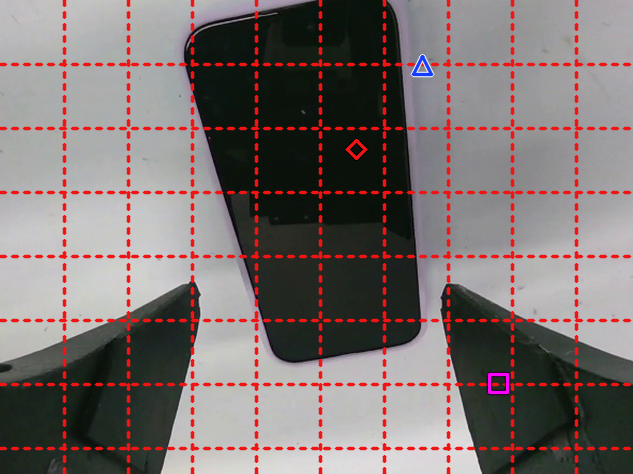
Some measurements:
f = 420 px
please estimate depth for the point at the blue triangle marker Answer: 0.147 m
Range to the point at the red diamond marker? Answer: 0.156 m
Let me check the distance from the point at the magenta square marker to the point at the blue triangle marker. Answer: 0.107 m
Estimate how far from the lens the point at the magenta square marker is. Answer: 0.100 m
